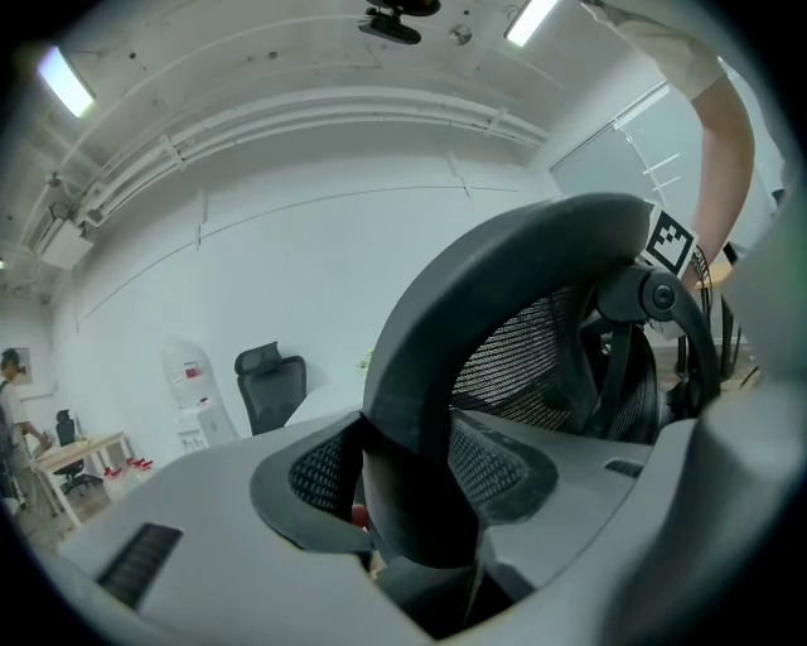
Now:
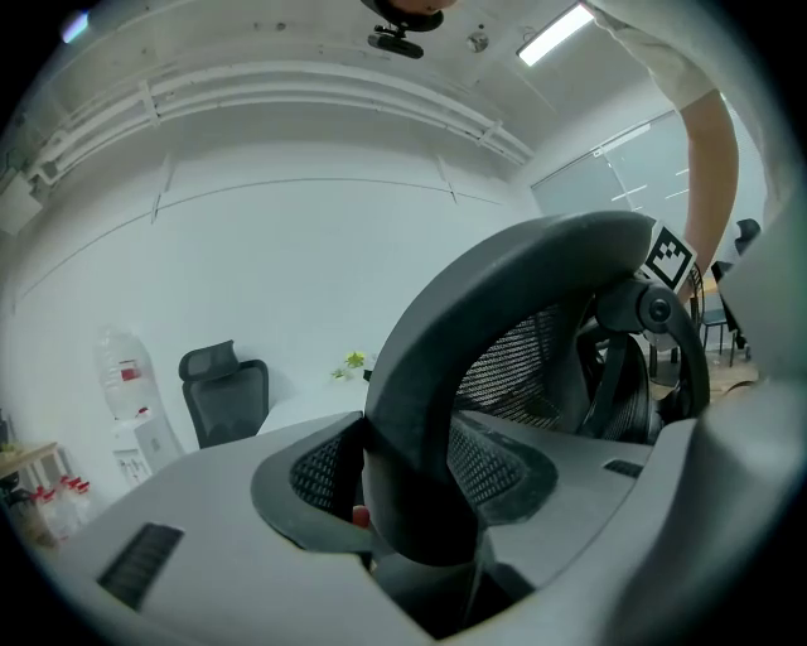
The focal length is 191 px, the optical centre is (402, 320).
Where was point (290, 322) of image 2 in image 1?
[322, 324]
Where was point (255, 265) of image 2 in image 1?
[290, 279]
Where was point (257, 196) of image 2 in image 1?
[285, 219]
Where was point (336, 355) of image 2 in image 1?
[360, 348]
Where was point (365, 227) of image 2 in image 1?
[380, 236]
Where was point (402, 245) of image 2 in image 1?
[416, 248]
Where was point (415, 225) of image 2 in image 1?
[428, 226]
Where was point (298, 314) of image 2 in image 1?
[328, 317]
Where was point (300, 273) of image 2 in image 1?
[327, 282]
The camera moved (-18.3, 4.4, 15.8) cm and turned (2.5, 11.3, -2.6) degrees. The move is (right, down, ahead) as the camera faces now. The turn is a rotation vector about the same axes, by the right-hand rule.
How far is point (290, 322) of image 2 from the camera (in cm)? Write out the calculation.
In image 1: (322, 324)
Lens distortion: too large to triangulate
Estimated depth ≈ 111.5 cm
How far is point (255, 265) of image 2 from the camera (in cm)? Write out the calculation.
In image 1: (290, 279)
Lens distortion: too large to triangulate
Estimated depth ≈ 105.4 cm
